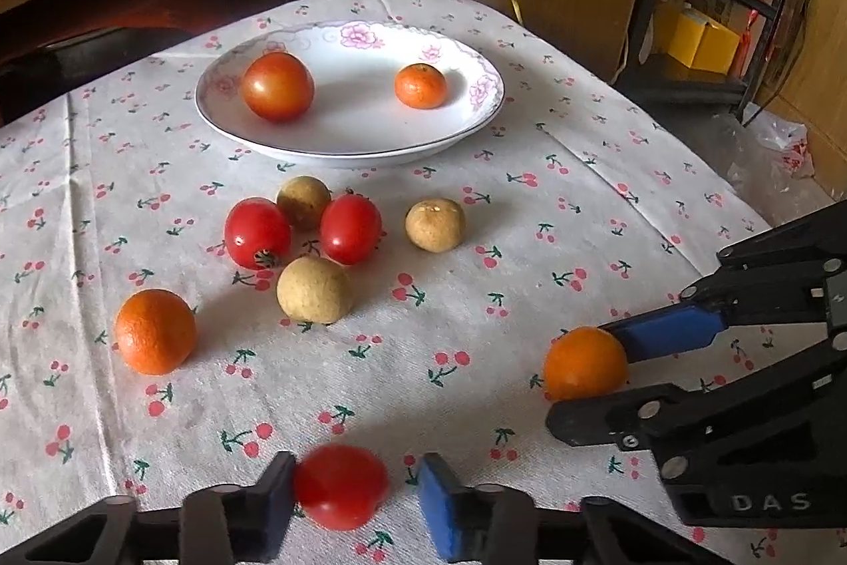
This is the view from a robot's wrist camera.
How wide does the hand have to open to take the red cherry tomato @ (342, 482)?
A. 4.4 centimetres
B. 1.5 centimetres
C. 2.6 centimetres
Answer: C.
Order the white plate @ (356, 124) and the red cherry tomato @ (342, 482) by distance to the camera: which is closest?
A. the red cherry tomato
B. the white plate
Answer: A.
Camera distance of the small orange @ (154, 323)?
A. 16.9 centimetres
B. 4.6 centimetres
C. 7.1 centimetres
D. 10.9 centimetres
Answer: A.
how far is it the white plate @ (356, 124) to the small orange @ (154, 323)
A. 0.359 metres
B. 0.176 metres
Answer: B.
